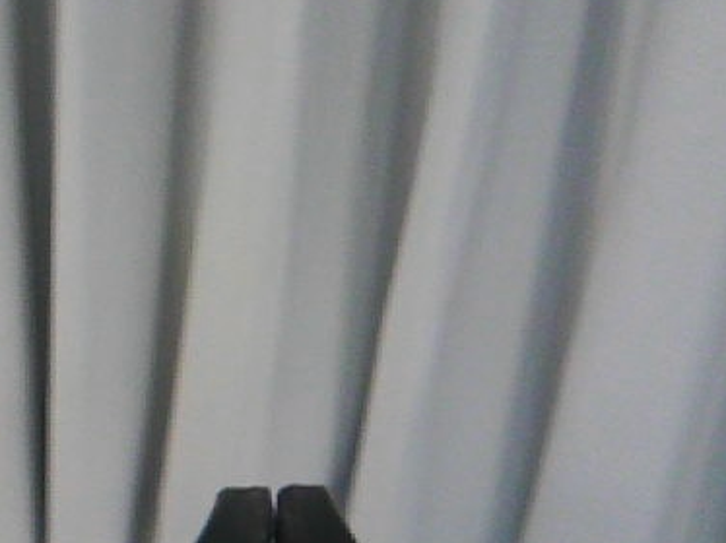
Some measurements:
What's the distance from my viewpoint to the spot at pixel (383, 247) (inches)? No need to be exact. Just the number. 24
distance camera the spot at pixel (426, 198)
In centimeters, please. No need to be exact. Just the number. 57
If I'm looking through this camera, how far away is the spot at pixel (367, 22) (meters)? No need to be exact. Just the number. 0.56
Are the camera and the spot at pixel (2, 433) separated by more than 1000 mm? no
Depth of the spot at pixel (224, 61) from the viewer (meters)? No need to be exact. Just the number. 0.57
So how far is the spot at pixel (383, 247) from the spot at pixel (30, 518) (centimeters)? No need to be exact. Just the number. 33
